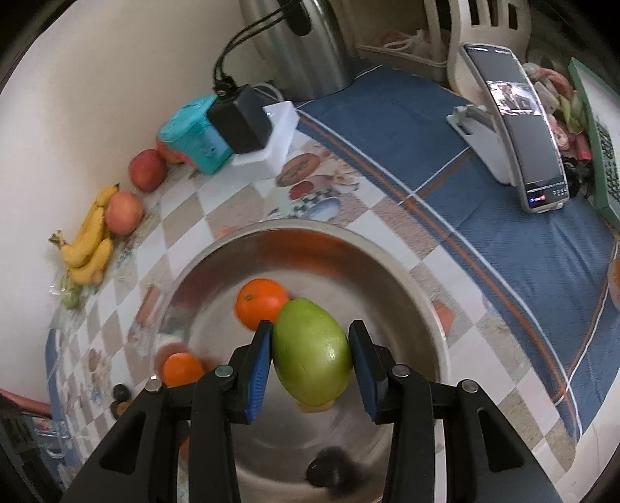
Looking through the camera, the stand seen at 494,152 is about 0.165 meters away.
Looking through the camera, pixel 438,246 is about 0.160 meters away.
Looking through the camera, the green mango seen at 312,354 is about 0.100 meters away.
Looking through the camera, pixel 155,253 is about 0.262 meters away.
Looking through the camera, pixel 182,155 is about 0.249 meters away.
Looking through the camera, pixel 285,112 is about 0.241 meters away.
